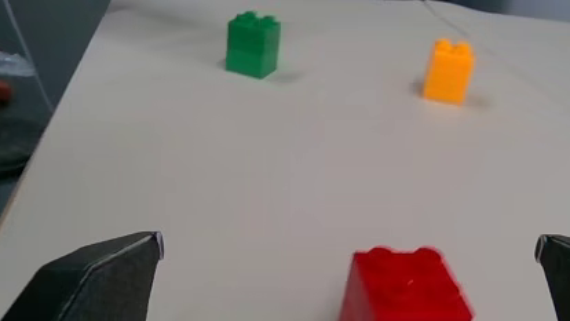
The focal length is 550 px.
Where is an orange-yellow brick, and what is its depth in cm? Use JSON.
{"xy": [452, 64], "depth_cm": 40.7}
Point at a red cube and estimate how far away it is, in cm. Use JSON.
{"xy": [405, 314], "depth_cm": 16.1}
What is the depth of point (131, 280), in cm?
8.8
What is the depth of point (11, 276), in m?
0.206
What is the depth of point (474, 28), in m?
0.654
